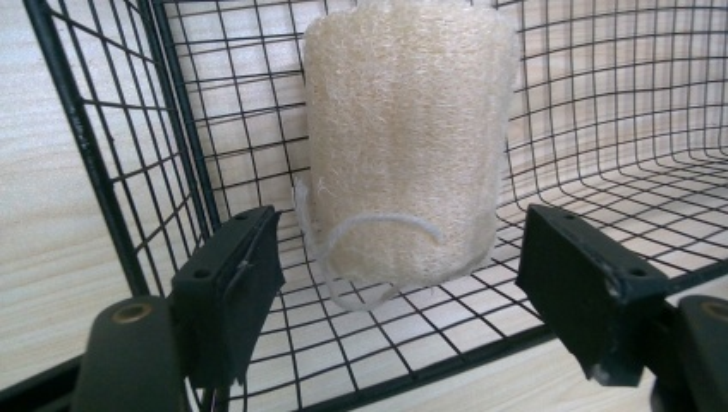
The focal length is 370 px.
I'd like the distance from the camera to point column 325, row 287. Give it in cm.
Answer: 16.6
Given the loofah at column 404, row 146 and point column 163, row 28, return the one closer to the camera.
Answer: loofah at column 404, row 146
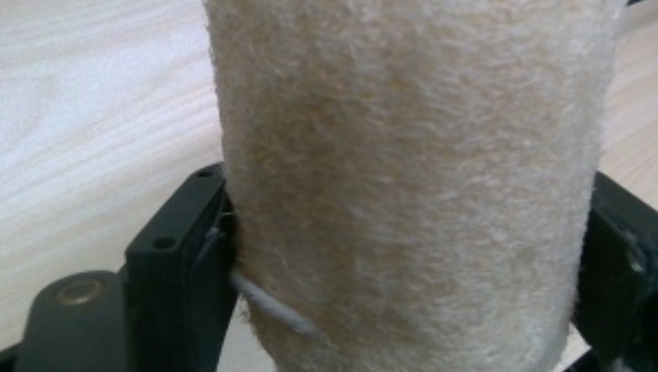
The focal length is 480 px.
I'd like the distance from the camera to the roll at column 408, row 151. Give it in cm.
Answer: 5.5
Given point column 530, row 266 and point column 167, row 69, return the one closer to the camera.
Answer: point column 530, row 266
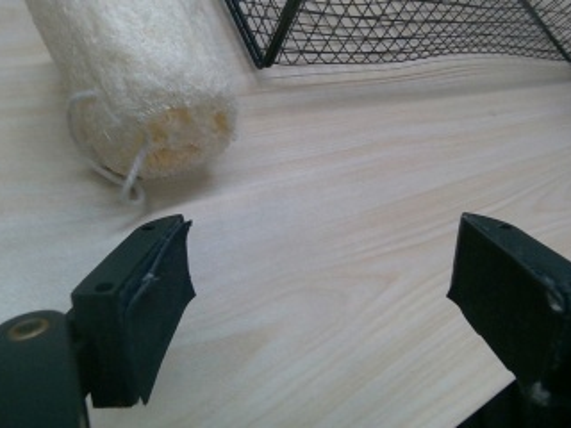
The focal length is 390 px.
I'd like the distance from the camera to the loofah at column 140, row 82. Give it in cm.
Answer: 12.3
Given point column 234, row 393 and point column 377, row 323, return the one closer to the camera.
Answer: point column 234, row 393
